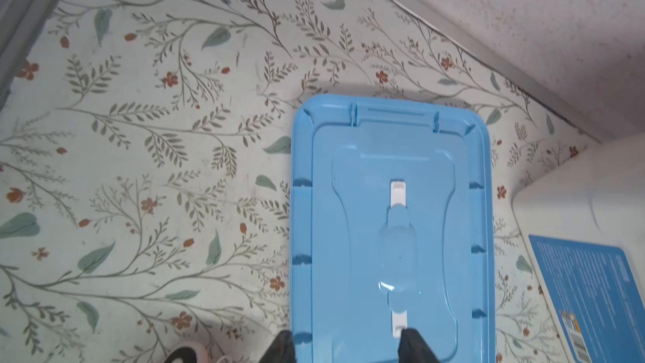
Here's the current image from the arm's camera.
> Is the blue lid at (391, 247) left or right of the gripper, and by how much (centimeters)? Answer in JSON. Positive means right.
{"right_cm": 5.0}
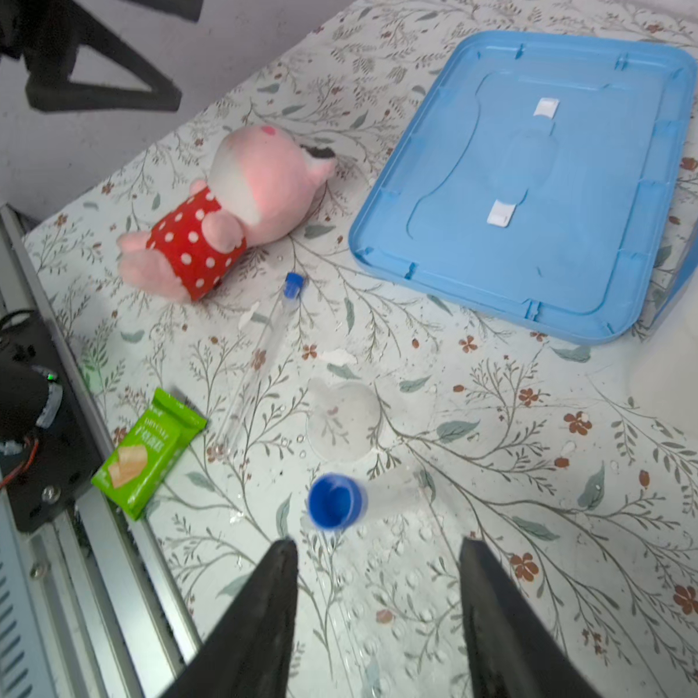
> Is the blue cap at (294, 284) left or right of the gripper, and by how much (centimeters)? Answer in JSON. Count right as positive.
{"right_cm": -7.3}
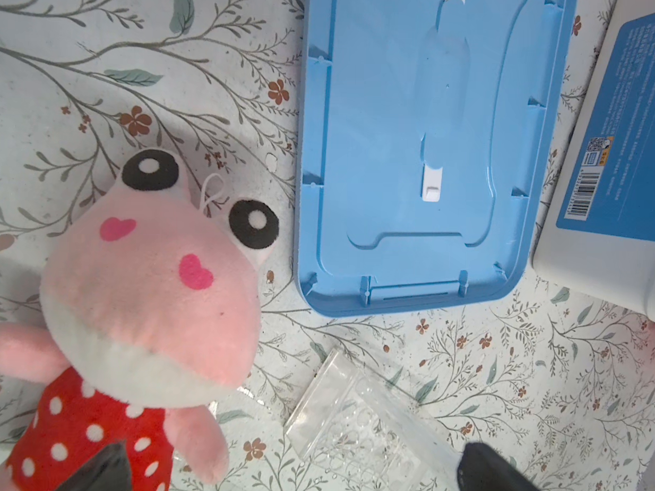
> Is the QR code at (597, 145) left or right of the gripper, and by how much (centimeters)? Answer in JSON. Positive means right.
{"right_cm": 27.9}
